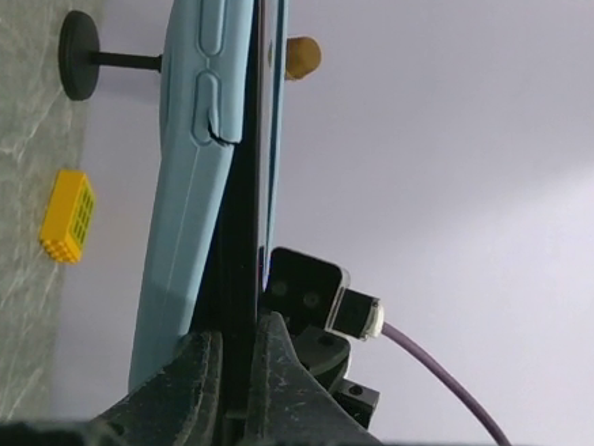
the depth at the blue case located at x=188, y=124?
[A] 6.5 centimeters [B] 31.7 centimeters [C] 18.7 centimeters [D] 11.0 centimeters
D
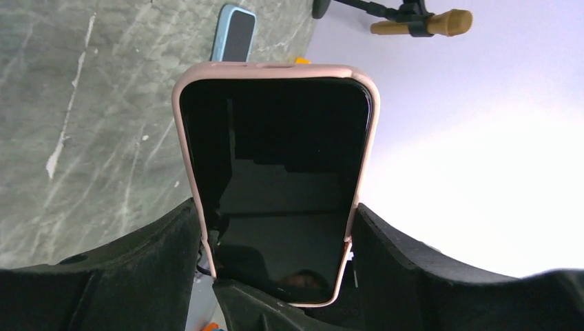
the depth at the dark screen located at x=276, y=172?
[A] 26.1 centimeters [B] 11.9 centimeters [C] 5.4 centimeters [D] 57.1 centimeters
B
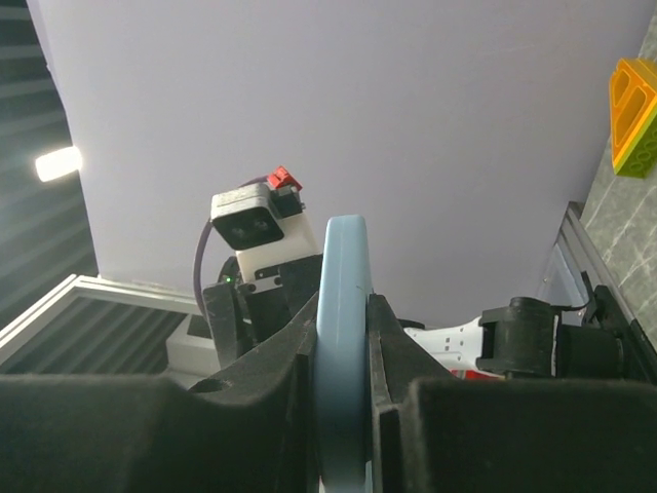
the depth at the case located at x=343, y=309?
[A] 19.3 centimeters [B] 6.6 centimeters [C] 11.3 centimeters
C
